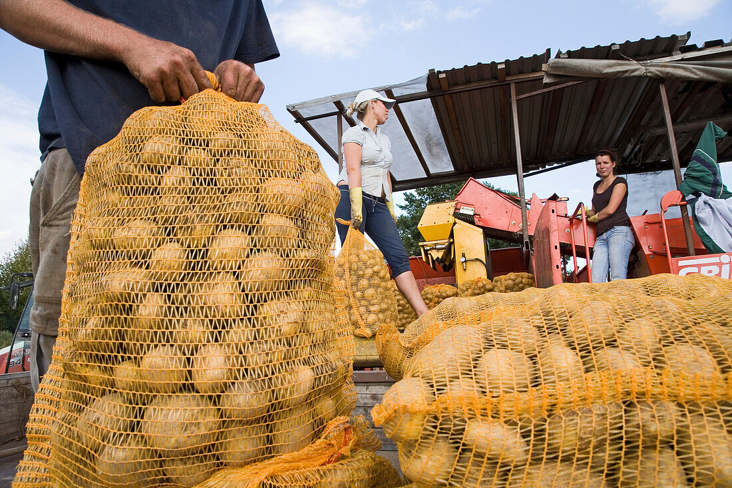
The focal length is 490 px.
Which lies at a shorter distance from the camera: the woman in white shirt located at (374, 190) or the point at (473, 216)?
the woman in white shirt located at (374, 190)

I'm trying to tell which is farther from the camera, the point at (501, 390) or the point at (114, 44).
the point at (114, 44)

Please report the distance between the lens and the point at (482, 201). In meters, please.
4.79 metres

